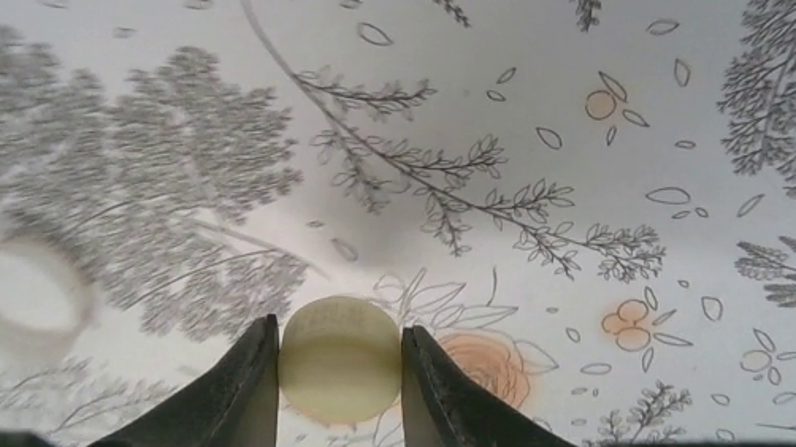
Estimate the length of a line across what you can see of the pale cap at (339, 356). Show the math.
True size ≈ 3.0 cm
Endpoints: (339, 297), (339, 424)
Size in pixels = 424 − 297 = 127 px
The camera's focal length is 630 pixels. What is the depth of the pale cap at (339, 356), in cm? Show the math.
Distance = focal length × true size / size in pixels = 630 × 3.0 / 127 = 14.9 cm
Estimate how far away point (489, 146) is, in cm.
16.2
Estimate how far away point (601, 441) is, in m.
0.20
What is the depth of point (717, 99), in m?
0.15
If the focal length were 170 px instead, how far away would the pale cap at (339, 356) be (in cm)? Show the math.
Distance = focal length × true size / size in pixels = 170 × 3.0 / 127 = 4.0 cm
